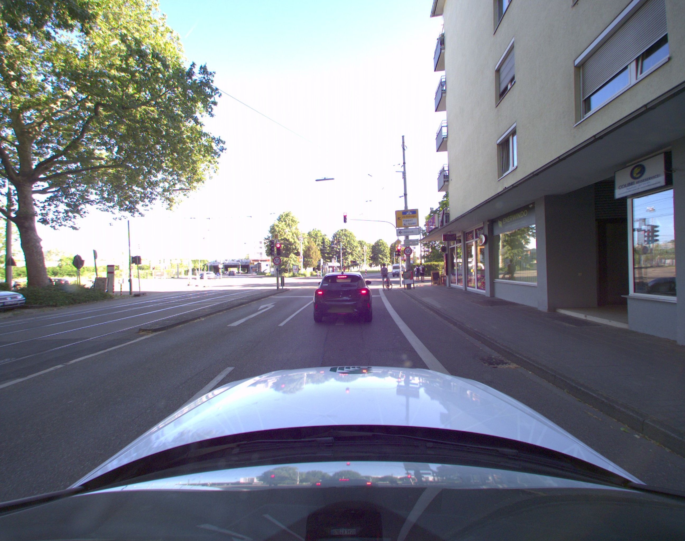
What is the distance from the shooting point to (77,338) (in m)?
5.96

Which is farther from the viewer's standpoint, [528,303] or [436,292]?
[436,292]

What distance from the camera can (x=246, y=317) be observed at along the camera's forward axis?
825 centimetres

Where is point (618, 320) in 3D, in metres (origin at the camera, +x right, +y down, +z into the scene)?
(5.57, 1.04, 5.27)

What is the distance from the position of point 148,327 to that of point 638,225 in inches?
426

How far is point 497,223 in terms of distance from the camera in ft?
32.9

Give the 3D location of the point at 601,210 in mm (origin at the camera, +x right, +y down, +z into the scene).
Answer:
(7014, -1607, 7086)

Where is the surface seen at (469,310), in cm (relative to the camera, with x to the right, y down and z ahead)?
(373, 125, 782)

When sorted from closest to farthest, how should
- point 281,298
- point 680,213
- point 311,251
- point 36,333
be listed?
point 680,213 → point 36,333 → point 281,298 → point 311,251

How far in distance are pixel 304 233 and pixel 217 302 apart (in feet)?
164

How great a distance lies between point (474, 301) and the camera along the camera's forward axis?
9534 millimetres

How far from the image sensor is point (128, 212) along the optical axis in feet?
69.9

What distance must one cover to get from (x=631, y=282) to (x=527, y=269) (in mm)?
4387

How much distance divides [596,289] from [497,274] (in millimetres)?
3493

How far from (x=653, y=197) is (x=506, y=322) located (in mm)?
3518

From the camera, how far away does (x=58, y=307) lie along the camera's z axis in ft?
43.0

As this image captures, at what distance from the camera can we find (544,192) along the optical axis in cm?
680

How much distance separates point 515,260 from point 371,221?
12.4 m

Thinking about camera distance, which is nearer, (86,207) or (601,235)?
(601,235)

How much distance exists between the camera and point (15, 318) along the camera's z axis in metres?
9.96

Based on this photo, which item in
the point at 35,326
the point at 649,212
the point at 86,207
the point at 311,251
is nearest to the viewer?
the point at 649,212

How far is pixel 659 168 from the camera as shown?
421cm

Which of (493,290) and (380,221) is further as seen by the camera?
(380,221)
